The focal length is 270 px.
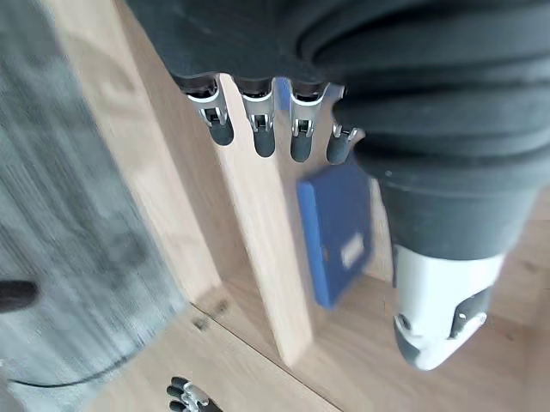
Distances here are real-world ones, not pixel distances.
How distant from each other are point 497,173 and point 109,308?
84.0cm

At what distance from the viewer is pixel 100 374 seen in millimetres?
708

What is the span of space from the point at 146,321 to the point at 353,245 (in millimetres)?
617

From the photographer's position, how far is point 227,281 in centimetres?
83.7

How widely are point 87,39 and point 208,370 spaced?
0.728m

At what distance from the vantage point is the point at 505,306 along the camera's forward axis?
571 mm

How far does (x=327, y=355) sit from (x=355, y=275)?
7.38 inches

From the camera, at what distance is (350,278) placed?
24.45 inches

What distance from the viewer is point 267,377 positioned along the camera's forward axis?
1.853ft

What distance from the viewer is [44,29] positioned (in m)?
0.518

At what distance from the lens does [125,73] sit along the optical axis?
578 mm

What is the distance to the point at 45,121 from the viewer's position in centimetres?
55.0

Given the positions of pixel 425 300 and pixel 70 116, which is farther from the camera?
pixel 70 116

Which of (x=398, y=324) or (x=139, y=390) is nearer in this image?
(x=398, y=324)

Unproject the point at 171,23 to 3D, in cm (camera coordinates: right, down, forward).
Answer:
(-2.6, -4.8, 6.7)

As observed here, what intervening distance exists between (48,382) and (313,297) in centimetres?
64.6

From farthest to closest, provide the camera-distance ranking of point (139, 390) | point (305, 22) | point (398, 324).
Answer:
point (139, 390), point (398, 324), point (305, 22)

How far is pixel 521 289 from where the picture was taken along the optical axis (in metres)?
0.537

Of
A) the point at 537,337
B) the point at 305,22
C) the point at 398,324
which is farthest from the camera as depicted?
the point at 537,337

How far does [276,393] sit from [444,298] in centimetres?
57.3

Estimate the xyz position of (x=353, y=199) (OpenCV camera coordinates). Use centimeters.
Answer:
(15.6, -4.1, 56.6)

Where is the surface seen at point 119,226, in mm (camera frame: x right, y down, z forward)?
(-400, 18, 684)

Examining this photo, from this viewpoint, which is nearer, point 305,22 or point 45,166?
point 305,22
